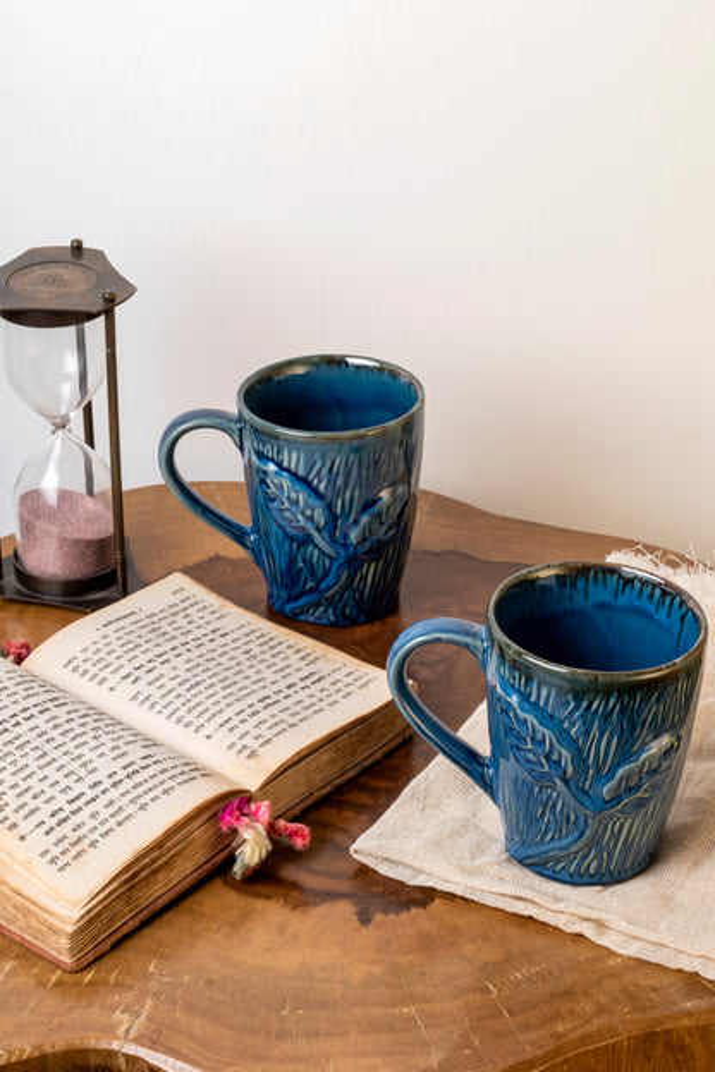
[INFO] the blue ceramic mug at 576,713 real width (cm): 12.9
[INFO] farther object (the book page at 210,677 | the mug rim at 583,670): book page
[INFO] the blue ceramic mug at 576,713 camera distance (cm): 75.4
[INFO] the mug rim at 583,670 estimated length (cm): 8.7
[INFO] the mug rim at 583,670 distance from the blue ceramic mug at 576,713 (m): 0.018
